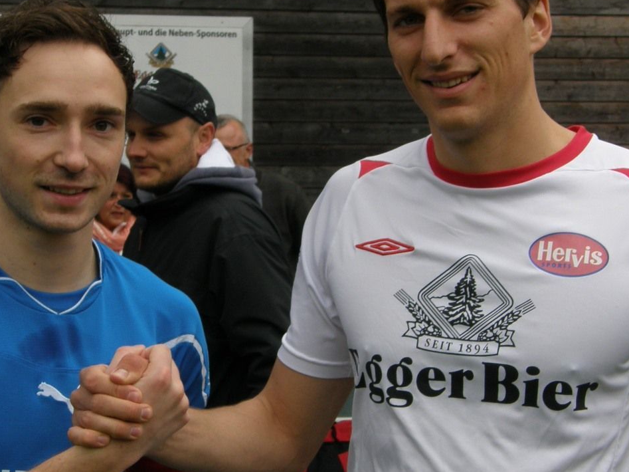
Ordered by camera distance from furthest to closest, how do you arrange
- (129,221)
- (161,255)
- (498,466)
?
(129,221) > (161,255) > (498,466)

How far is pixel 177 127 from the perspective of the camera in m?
4.00

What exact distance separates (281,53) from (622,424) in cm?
793

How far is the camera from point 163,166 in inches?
156

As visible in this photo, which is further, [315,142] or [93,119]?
[315,142]

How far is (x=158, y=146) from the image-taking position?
3.98 metres

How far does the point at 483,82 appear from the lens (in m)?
2.03

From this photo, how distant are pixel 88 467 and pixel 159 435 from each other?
18cm

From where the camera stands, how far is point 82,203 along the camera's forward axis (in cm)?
198

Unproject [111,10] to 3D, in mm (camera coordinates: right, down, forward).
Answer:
(-1667, -1858, 9090)

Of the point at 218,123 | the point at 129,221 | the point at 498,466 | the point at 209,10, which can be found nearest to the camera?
the point at 498,466

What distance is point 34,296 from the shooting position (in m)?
1.96

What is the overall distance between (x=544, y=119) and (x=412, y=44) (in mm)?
285

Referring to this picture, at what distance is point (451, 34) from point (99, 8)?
753 cm

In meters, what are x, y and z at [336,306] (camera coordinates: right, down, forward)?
(0.04, 0.14, 2.18)

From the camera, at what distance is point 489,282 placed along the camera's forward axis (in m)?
2.00

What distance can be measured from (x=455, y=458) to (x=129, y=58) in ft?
3.24

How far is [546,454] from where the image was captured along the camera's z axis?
194 cm

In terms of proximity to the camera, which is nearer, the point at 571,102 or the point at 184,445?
the point at 184,445

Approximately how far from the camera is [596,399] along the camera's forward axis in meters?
1.94

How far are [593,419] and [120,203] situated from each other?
8.47 feet

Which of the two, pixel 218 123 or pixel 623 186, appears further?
pixel 218 123

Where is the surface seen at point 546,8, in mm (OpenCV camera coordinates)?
(447, -439, 2184)
